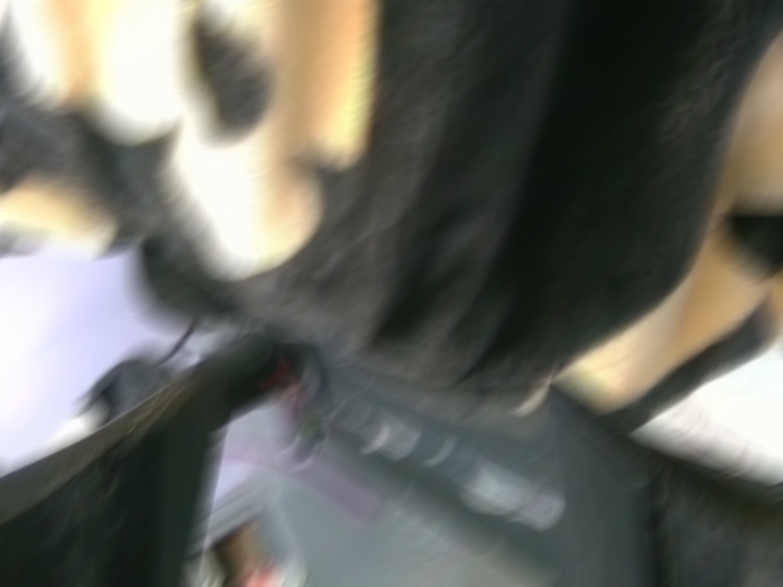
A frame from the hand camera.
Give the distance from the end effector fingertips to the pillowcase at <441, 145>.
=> 5.1 cm
